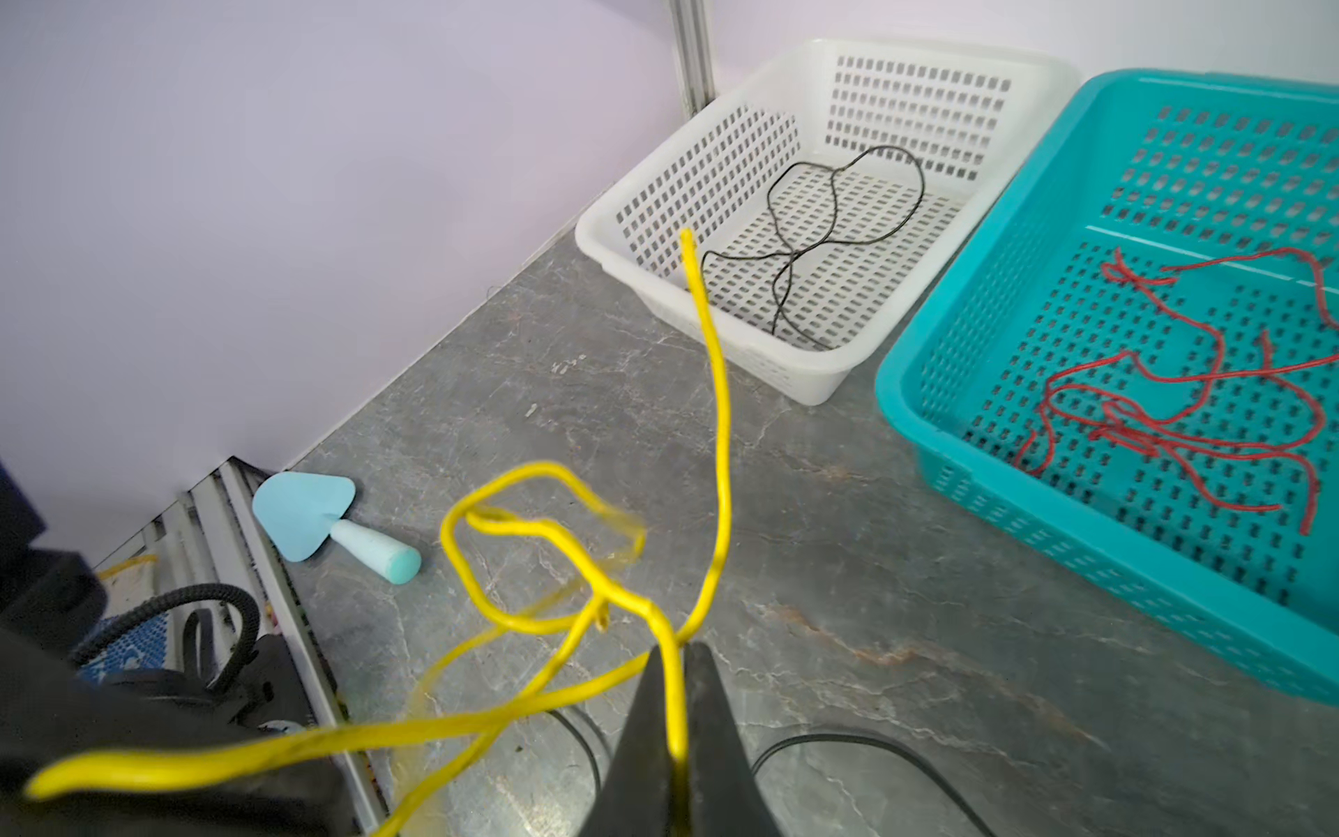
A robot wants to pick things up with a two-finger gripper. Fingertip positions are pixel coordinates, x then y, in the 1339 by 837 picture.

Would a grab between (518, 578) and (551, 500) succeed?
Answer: Yes

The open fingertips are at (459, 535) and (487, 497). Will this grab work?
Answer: No

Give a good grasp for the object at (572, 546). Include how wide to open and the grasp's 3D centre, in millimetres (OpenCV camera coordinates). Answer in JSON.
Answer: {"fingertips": [[513, 564], [545, 510]], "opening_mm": 26, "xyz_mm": [-69, 58, 218]}

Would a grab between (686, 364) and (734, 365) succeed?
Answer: Yes

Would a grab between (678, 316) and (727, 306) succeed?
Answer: Yes

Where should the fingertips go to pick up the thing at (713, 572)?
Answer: [[664, 348], [754, 326]]

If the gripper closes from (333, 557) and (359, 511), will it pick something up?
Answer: Yes

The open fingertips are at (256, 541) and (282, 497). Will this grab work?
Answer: No

